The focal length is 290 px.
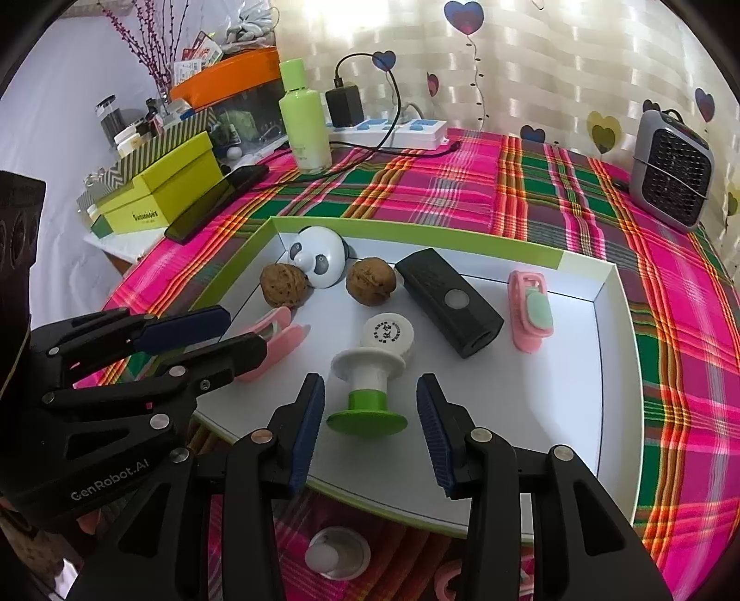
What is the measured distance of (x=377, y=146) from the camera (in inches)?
12.59

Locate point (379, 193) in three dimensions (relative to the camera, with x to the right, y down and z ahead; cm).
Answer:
(1.1, -11.4, 26.2)

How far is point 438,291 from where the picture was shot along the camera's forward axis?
14.4 centimetres

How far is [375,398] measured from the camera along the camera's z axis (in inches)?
4.37

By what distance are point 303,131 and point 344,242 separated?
7.95 inches

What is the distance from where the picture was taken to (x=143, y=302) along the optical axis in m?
0.229

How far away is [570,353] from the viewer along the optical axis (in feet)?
0.423

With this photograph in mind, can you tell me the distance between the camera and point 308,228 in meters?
0.189

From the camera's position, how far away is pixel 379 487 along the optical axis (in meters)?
0.109

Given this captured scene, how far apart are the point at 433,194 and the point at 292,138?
187 millimetres

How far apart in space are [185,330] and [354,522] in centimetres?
12.7

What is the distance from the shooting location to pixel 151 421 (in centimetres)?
6.5

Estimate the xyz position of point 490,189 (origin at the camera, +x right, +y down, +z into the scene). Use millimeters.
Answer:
(121, -119, 244)

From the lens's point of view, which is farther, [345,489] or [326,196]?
[326,196]

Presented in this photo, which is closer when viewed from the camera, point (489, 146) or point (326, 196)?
point (326, 196)

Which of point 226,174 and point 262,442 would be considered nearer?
point 262,442

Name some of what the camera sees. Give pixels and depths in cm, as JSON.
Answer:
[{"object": "small white jar", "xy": [387, 334], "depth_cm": 13.7}, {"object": "panda toy", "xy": [322, 259], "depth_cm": 17.8}, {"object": "black box", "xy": [451, 308], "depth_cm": 13.6}, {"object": "small round lid", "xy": [338, 553], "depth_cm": 7.4}]

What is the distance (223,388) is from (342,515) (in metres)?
0.102
